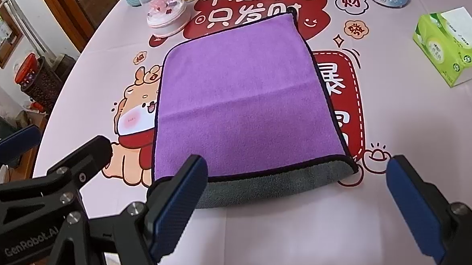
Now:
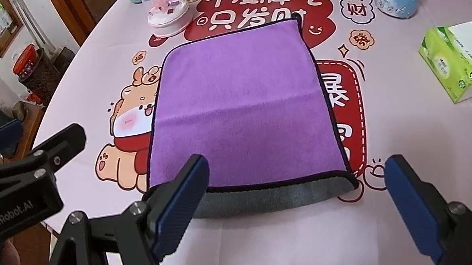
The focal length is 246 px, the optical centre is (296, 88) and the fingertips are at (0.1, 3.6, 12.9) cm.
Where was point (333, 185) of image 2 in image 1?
[333, 170]
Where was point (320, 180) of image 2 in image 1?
[320, 165]
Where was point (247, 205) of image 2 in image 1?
[250, 192]
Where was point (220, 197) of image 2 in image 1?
[223, 186]
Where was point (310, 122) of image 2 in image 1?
[308, 111]
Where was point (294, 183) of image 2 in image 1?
[295, 169]
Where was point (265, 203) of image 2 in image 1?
[267, 190]
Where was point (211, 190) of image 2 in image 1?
[214, 180]
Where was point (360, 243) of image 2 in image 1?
[362, 229]
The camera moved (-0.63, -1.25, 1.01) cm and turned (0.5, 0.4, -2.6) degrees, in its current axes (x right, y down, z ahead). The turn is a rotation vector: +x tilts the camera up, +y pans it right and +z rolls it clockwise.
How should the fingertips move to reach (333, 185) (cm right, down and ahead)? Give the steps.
Match in image 1: (333, 170)
Lens distortion: too large to triangulate
Depth ≈ 28.5 cm
Right of the camera ≈ 4.6 cm
Down from the camera ≈ 12.0 cm
From the fingertips = (right, down, depth) - fingertips = (4.6, 12.0, 28.5) - (0.1, 3.6, 12.9) = (4.5, 8.4, 15.6) cm
If I closed now, would that point be between the fingertips? no
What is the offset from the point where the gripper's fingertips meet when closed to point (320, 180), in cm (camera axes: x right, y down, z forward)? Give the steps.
Match in image 1: (320, 165)
Lens distortion: too large to triangulate
Depth ≈ 28.5 cm
Right of the camera ≈ 2.9 cm
Down from the camera ≈ 11.2 cm
From the fingertips = (right, down, depth) - fingertips = (2.9, 11.2, 28.5) - (0.1, 3.6, 12.9) = (2.8, 7.6, 15.6) cm
If I closed now, would that point be between the fingertips? no
